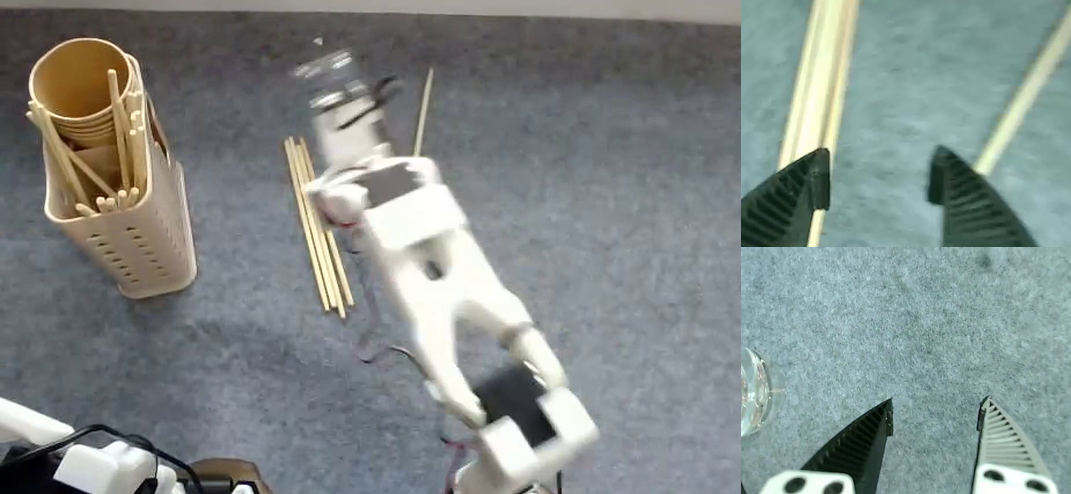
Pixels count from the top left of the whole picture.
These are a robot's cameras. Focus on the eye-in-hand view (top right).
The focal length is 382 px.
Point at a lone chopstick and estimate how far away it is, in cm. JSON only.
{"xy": [1051, 52], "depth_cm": 21.8}
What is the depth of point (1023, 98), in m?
0.212
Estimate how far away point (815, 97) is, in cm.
20.5
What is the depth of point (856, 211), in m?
0.198
